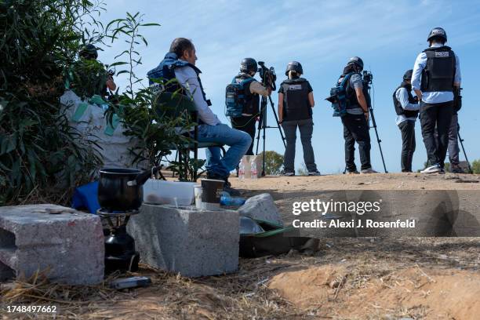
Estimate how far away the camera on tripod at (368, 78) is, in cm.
960.2
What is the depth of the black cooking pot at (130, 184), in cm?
293.6
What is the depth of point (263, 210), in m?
3.838
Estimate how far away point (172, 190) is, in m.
3.557
